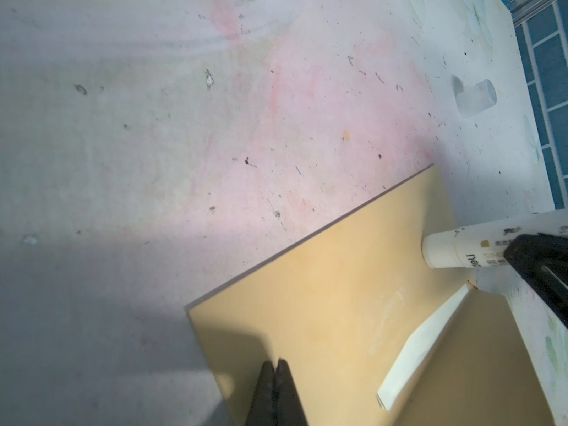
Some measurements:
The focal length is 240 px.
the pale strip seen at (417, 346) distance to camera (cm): 15.3
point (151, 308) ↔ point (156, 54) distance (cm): 9.2
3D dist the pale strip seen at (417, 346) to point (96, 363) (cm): 17.2
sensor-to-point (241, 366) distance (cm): 8.9
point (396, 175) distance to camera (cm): 17.7
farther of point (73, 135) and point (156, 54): point (156, 54)
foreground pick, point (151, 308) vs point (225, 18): point (151, 308)
